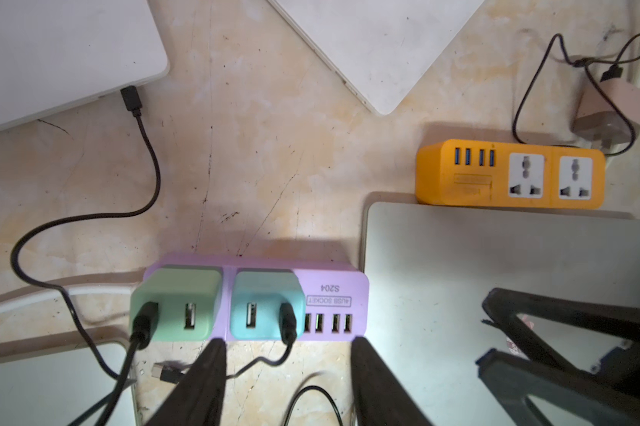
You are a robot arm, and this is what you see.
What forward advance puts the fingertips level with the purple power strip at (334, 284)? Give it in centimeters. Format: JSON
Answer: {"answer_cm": 8.1}
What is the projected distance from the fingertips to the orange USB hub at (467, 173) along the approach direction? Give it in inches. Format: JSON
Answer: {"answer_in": 5.1}
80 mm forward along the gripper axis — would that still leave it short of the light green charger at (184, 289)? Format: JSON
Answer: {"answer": false}
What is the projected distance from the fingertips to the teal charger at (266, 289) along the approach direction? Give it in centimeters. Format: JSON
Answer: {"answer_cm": 4.1}
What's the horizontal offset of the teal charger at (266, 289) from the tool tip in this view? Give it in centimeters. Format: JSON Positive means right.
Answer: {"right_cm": -1.0}
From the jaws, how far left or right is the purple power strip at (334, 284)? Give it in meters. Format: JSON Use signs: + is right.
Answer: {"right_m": 0.036}
